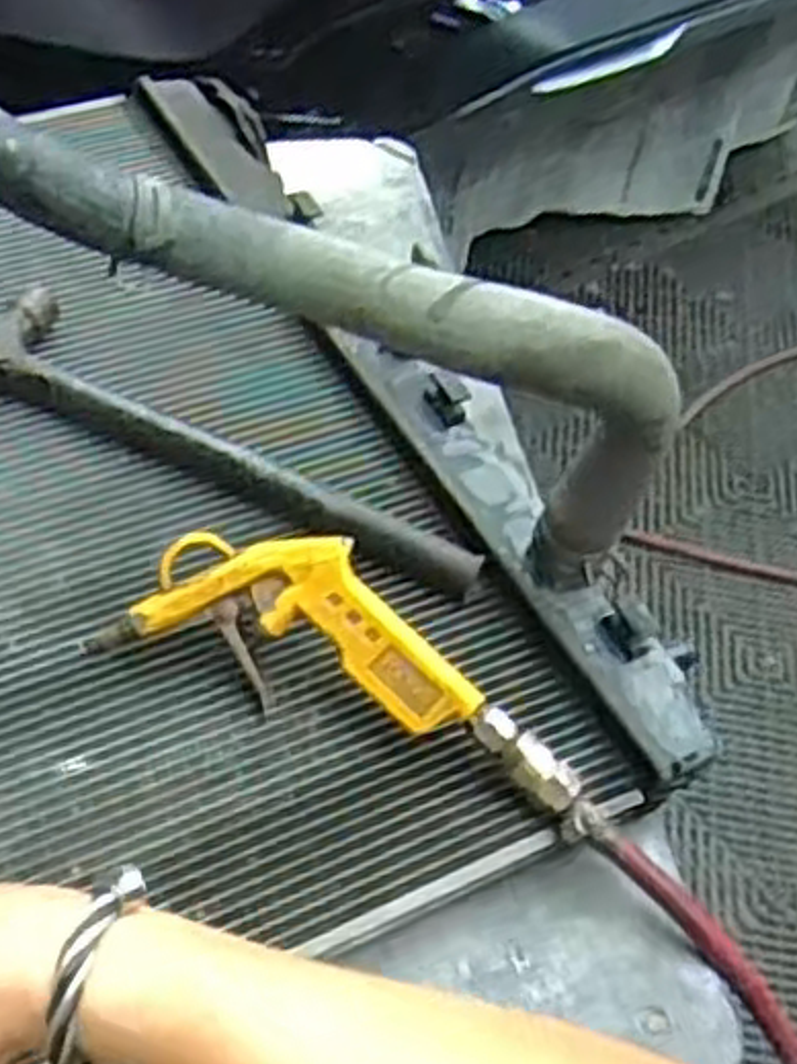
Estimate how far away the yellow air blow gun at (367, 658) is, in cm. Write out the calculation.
Edges: (94, 634), (606, 827)
True size ≈ 23.9 cm
Size in pixels = √((606 - 94)² + (827 - 634)²) = 547 px
Focal length ≈ 1300 px
Distance from the camera = focal length · true size / size in pixels = 1300 · 23.9 / 547 = 56.8 cm
